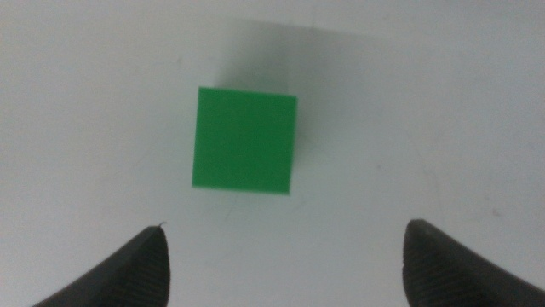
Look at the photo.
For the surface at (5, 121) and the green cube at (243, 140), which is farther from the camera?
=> The surface at (5, 121)
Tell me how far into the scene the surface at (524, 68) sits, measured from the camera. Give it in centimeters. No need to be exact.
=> 25 centimeters
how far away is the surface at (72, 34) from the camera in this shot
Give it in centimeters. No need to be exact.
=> 23 centimeters
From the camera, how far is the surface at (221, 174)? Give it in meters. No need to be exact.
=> 0.19 meters
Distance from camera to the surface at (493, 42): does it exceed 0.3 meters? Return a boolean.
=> False
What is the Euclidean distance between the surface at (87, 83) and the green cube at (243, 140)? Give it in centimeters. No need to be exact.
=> 11 centimeters
